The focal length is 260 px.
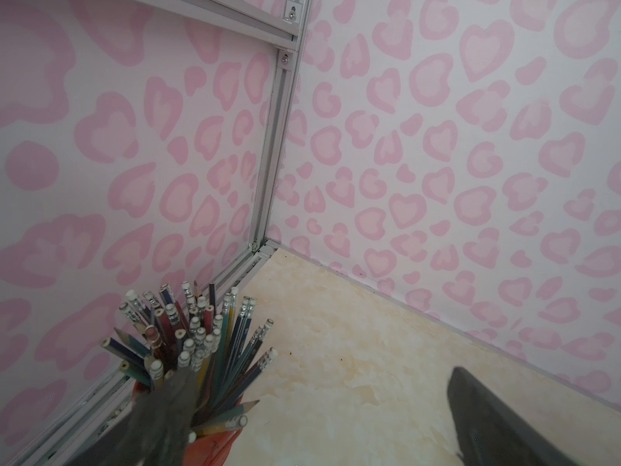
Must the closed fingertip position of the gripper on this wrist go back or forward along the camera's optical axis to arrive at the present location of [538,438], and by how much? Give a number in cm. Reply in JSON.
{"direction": "back", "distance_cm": 3.4}

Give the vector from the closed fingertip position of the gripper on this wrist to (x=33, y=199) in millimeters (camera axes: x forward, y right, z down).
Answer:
(141, -242, -78)

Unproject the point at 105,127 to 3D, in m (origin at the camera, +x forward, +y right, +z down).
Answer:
(0.266, -0.202, -0.097)

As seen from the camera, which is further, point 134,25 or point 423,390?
point 423,390

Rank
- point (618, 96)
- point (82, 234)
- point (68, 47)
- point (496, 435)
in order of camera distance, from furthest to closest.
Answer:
point (618, 96) > point (82, 234) > point (68, 47) > point (496, 435)

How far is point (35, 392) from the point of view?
0.988ft

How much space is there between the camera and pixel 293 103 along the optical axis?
20.86 inches

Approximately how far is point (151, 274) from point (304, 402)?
11.24 inches

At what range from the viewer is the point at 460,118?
0.437 m

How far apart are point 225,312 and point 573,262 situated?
23.60 inches

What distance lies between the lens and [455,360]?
0.496 meters

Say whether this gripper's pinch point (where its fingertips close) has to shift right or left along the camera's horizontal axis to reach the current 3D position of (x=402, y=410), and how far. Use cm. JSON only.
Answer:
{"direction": "right", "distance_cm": 14.0}

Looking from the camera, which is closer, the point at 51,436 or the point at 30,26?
the point at 30,26

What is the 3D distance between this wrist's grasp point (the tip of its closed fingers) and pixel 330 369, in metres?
0.363

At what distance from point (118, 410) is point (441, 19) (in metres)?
0.703

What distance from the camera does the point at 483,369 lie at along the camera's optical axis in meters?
0.494

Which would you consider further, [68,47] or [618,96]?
[618,96]

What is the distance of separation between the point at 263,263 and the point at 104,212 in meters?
0.331

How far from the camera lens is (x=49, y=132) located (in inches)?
8.97

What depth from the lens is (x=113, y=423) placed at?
0.342 meters

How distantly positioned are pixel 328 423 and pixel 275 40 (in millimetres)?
533

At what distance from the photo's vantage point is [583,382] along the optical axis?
0.534 metres

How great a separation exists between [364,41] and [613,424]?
80.4cm

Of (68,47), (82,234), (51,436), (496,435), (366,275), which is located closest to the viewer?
(496,435)

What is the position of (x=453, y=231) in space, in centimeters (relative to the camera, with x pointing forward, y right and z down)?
(51.3, 29.0, -0.3)

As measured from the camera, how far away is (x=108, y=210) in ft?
0.987

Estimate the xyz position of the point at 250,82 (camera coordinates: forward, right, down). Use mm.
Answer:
(436, -99, -233)
